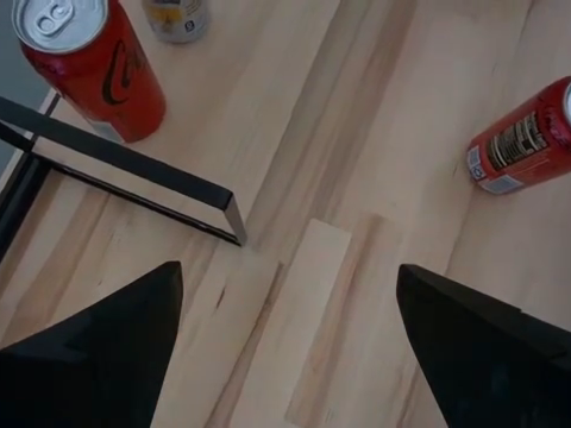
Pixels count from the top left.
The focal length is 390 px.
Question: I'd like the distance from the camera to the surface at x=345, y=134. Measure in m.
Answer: Looks like 0.385 m.

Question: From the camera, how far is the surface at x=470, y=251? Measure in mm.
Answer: About 371 mm.

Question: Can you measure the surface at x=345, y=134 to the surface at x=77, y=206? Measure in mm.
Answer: 268 mm or so.

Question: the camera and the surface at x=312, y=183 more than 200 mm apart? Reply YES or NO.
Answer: YES

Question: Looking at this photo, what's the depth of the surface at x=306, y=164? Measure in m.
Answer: It's 0.377 m away.

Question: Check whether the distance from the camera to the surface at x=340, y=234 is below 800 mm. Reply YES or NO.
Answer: YES

